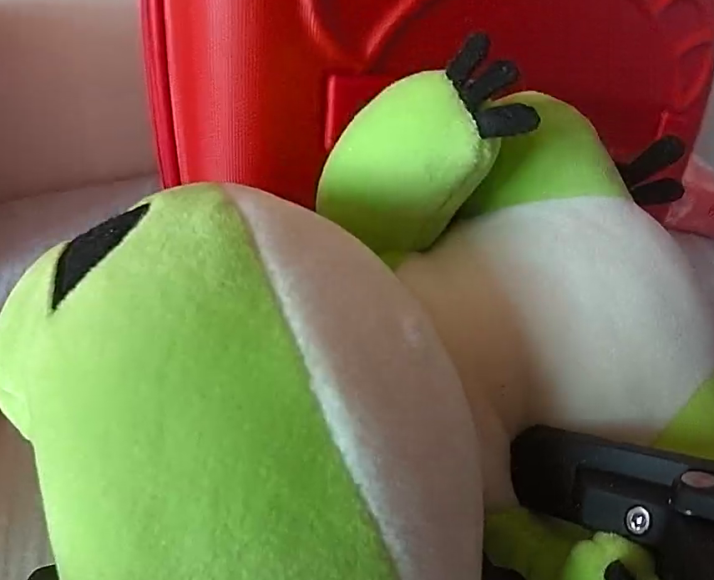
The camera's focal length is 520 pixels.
[request] How far does point [648, 496] lie from the point of view of this shot? Use a full sentence.
[reply] The range from the camera to point [648, 496] is 0.079 meters.
[request] distance camera point [687, 250]
Use a full sentence.
[reply] The range from the camera to point [687, 250] is 0.387 meters.
[request] Which would the camera see as farther away: point [460, 162] or point [353, 346]? Use a full sentence.
[reply] Of point [460, 162] and point [353, 346], the one with the larger depth is point [460, 162].
[request] Can you estimate how far point [329, 274] is from point [648, 496]? Use a full sentence.
[reply] The actual distance between point [648, 496] and point [329, 274] is close to 0.070 meters.
